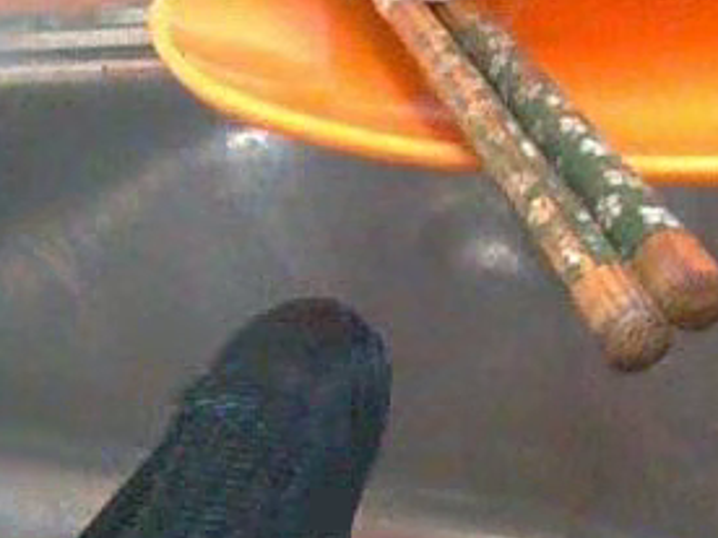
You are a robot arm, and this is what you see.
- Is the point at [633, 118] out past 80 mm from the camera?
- yep
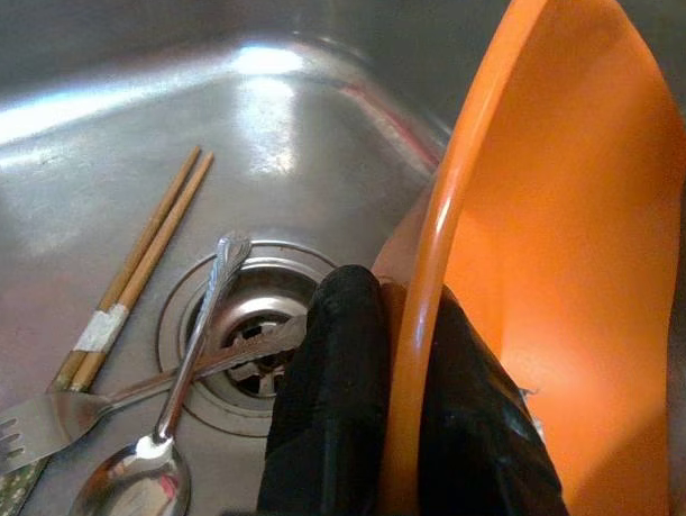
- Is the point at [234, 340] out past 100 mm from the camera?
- yep
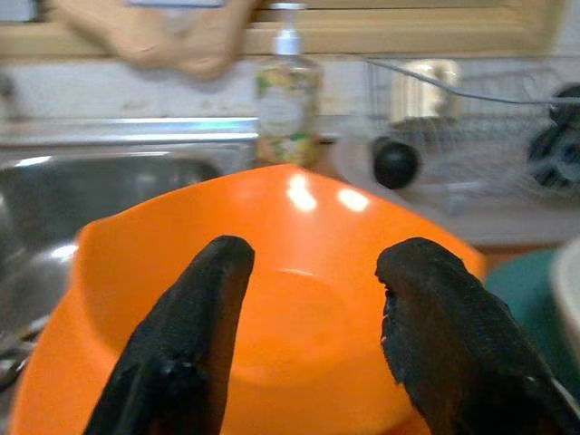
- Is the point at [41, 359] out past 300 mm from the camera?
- nope
